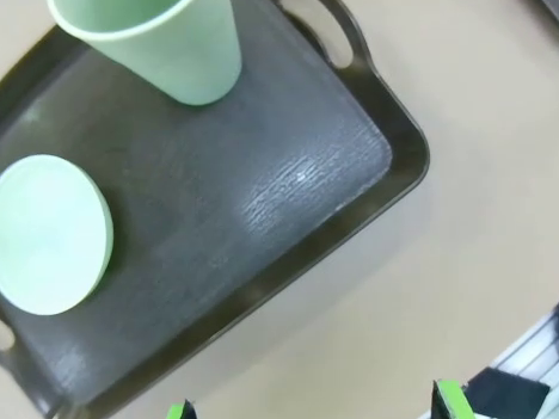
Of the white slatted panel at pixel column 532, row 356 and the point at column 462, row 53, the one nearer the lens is the point at column 462, row 53.
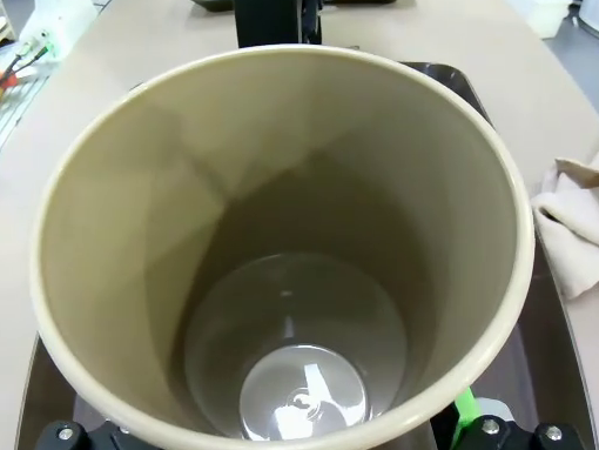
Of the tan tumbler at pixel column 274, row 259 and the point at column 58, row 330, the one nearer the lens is the point at column 58, row 330.
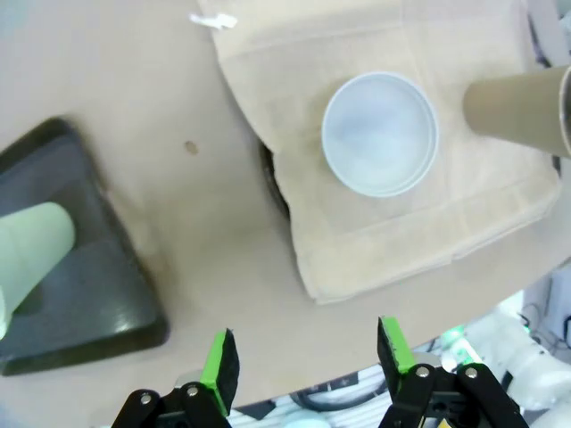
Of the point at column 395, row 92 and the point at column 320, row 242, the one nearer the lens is the point at column 395, row 92.
